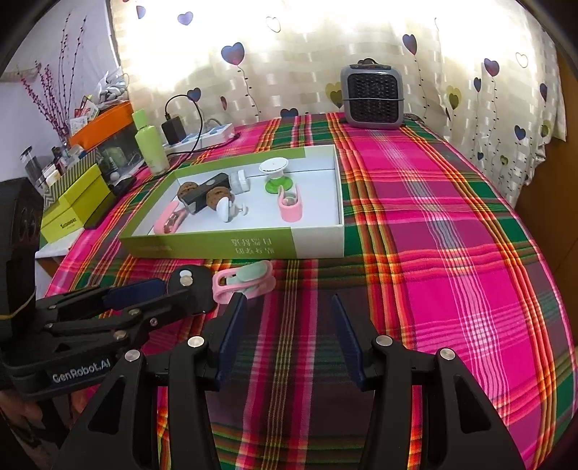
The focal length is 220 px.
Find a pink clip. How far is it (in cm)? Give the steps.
Location: (255, 287)
Edge pixels: (212, 290), (272, 275)
Size in the image = √((272 − 212)² + (290 − 275)²) = 62 px
Actual size ≈ 4.5 cm
Distance from the camera = focal length × actual size ÷ size in the image = 220 × 4.5 ÷ 62 = 16.0 cm
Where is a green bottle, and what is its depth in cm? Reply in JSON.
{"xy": [147, 137], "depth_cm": 34.9}
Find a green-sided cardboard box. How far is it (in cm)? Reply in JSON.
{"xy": [259, 234], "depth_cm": 16.4}
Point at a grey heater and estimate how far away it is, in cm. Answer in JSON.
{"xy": [372, 89], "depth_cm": 30.7}
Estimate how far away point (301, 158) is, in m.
0.264
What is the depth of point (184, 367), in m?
0.061
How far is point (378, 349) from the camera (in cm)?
7.1
